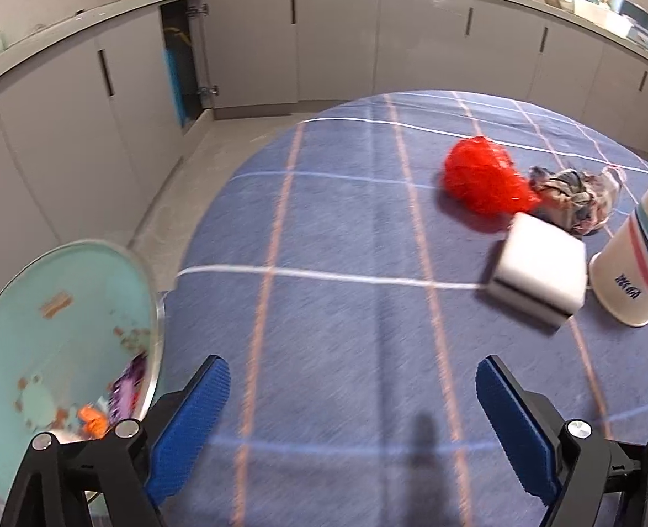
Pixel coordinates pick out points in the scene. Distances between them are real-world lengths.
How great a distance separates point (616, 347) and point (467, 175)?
15.3 centimetres

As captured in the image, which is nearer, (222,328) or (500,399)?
(500,399)

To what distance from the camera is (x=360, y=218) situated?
0.217 meters

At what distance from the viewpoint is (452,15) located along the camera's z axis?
46.68 inches

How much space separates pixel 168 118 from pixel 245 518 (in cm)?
136.6

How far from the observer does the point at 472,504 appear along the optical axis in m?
0.103

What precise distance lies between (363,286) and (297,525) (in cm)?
12.2

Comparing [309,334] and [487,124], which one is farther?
[487,124]

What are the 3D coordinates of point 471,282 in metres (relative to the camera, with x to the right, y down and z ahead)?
(0.086, 0.011, 0.187)

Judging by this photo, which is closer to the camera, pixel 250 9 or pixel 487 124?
pixel 487 124

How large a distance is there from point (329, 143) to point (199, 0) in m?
1.552

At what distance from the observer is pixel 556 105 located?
1.449 m

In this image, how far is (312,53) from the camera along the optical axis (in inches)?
55.36

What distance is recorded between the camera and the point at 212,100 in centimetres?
158.5

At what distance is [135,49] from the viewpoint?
813mm

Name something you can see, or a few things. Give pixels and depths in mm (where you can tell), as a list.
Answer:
- sponge [540,269]: 159 mm
- teal bin [59,347]
- blue checked tablecloth [329,324]: 164 mm

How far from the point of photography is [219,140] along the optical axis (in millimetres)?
1534

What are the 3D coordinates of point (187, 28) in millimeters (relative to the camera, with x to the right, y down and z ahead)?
(-693, -1138, 1277)
